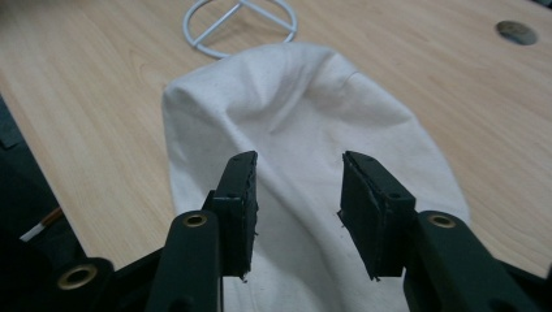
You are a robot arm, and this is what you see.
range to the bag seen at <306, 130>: 0.250 metres
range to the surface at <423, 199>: 0.223 metres
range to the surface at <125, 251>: 0.206 metres
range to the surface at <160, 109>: 0.273 metres
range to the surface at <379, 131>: 0.248 metres
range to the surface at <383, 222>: 0.071 metres
